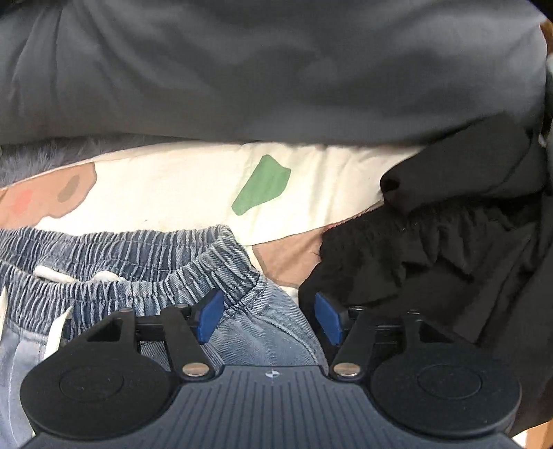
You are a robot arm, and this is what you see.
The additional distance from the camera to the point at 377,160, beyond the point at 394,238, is 3.1 cm.
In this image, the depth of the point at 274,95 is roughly 16.5 cm.
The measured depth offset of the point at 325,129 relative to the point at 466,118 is 5.6 cm.
